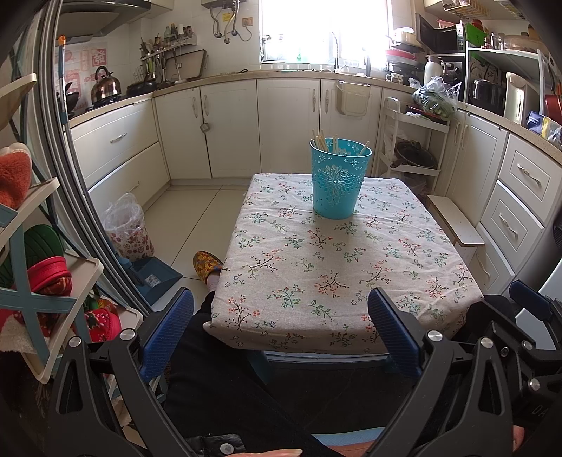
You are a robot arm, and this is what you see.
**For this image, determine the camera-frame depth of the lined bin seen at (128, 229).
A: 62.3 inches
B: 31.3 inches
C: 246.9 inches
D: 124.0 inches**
B

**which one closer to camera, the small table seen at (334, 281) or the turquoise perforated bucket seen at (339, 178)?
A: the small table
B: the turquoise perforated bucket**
A

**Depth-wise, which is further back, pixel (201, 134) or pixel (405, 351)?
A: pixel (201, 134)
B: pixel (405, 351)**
A

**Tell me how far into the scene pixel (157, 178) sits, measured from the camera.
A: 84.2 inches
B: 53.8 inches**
B

